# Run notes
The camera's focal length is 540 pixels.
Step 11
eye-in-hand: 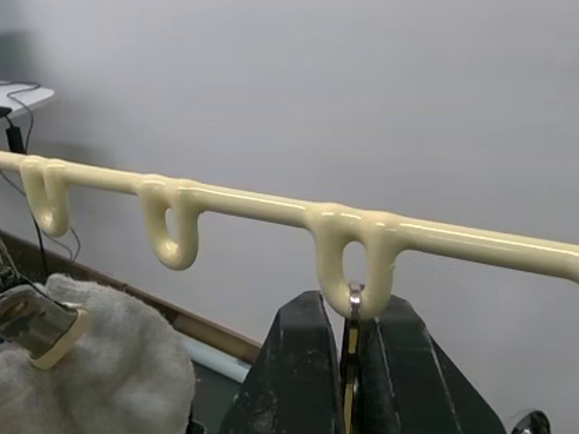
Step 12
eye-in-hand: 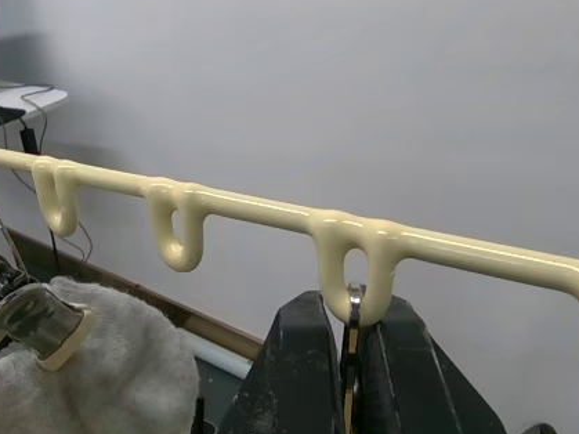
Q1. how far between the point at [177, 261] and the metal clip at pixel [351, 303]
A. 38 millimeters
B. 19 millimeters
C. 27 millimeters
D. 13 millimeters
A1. A

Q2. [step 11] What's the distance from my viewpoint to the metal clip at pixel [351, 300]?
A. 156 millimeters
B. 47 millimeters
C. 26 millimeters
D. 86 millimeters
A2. D

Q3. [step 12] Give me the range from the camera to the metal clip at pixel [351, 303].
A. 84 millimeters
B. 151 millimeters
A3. A

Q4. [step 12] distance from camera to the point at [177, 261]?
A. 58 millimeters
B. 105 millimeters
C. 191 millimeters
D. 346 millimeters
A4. B

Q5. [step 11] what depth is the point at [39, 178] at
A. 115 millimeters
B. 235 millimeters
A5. A

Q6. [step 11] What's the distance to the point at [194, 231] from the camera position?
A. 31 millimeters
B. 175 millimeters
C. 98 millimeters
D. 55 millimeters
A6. C

